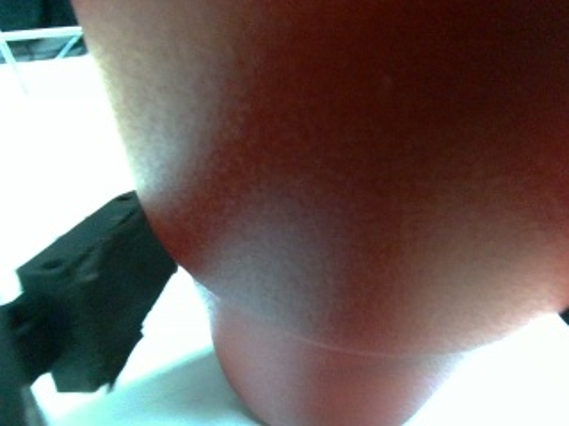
* **the surface at <32, 103> range from camera:** 277 mm
* **camera depth of the surface at <514, 361>:** 125 mm
* **the surface at <57, 162> distance from lens:** 232 mm
* **the surface at <63, 144> depth estimate:** 245 mm
